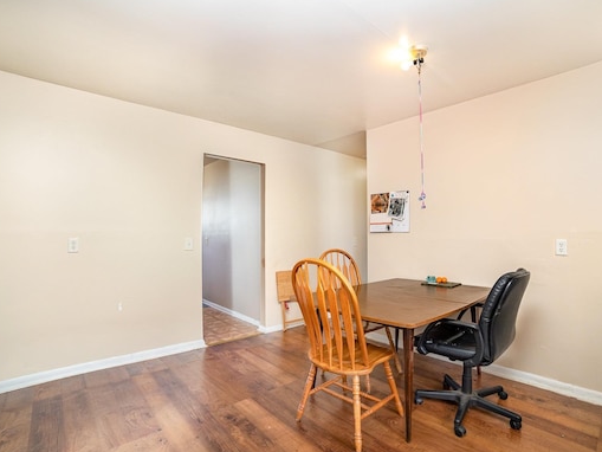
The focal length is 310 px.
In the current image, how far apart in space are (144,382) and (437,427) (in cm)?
211

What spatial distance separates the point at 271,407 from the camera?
2024mm

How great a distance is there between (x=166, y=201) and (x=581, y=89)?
136 inches

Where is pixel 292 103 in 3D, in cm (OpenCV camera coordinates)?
(-6, -108, 284)

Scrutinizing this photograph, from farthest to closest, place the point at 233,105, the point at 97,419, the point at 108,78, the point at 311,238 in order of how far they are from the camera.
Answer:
the point at 311,238 → the point at 233,105 → the point at 108,78 → the point at 97,419

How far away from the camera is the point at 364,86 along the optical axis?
2463 millimetres

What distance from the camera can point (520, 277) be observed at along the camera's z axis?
1.65m

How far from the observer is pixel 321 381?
2.43m

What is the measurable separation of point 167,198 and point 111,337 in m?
1.32

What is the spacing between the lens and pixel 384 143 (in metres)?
3.30

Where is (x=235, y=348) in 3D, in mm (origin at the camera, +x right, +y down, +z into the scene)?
(-640, 1234, 3181)

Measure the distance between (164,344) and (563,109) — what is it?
3822 millimetres

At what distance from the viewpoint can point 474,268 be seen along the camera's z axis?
256cm

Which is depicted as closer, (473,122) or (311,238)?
(473,122)

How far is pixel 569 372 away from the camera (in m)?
2.05

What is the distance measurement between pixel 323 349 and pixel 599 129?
2.31 meters

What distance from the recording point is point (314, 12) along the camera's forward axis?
5.46ft

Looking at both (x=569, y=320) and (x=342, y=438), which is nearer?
(x=342, y=438)

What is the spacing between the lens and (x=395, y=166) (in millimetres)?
3181

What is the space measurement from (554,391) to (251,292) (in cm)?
316

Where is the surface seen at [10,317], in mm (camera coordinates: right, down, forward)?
(-2100, 671, 2428)

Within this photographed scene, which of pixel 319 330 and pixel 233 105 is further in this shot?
pixel 233 105

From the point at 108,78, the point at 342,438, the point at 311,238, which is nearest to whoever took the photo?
the point at 342,438
